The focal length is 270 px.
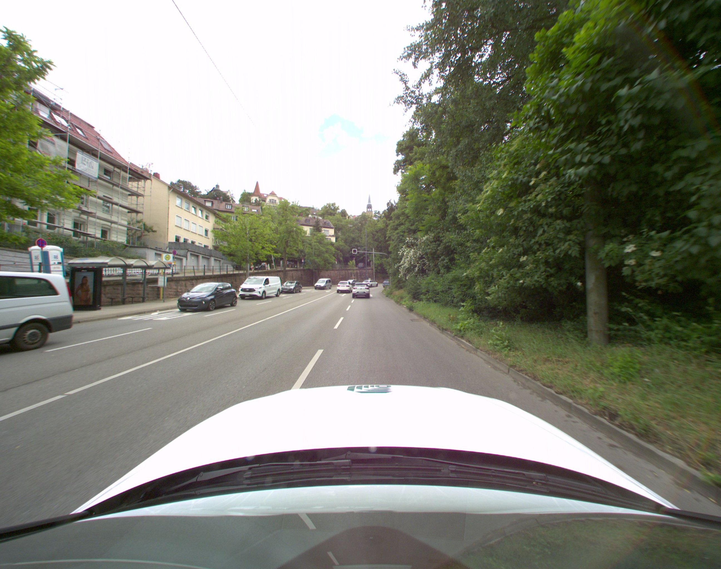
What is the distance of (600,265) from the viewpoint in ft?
16.0

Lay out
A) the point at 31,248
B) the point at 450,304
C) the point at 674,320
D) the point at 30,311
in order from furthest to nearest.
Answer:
the point at 31,248 → the point at 450,304 → the point at 30,311 → the point at 674,320

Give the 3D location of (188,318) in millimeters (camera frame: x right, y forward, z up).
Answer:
(-7867, 11958, -1563)

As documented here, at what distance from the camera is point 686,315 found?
13.0 ft

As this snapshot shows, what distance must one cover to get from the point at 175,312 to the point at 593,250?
16.6m

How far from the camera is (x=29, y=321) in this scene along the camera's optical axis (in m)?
6.41

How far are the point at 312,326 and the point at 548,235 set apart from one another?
765cm

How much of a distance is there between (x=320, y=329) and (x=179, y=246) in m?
37.5

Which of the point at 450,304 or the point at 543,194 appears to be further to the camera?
the point at 450,304

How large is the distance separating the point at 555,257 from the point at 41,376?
31.1ft

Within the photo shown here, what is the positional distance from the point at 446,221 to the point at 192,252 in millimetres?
38380

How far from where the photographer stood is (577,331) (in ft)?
17.1

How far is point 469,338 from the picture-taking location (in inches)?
258

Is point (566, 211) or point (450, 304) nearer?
point (566, 211)

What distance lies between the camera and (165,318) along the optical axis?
38.7 ft

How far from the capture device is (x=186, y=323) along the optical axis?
1046cm

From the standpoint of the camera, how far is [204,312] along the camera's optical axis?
14.0 m

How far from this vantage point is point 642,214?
385 centimetres

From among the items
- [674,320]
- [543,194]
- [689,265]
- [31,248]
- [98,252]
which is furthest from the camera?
[98,252]

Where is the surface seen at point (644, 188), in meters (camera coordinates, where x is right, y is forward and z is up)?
(3.99, 3.86, 1.33)

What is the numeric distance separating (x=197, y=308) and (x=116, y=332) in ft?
17.8

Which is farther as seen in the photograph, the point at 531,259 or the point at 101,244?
the point at 101,244

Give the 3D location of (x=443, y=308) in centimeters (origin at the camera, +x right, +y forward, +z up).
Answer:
(321, 1106, -105)
